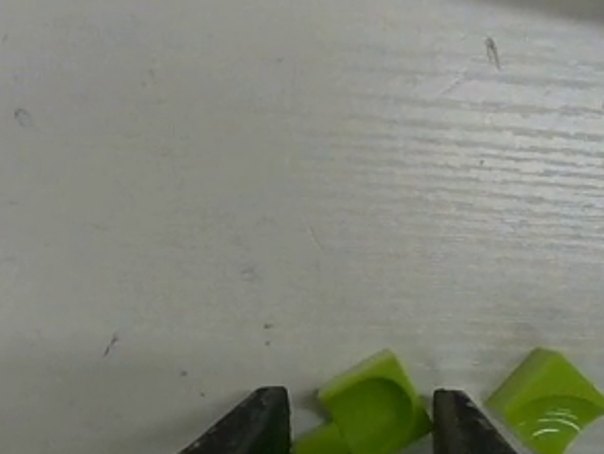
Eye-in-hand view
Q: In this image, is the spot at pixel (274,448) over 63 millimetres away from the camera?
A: yes
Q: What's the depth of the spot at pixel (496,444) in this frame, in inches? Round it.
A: Maybe 4 inches.
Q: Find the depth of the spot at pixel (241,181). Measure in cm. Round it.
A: Its depth is about 16 centimetres.
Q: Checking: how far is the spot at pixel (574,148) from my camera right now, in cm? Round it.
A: Looks like 16 centimetres.
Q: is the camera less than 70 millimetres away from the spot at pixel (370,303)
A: no
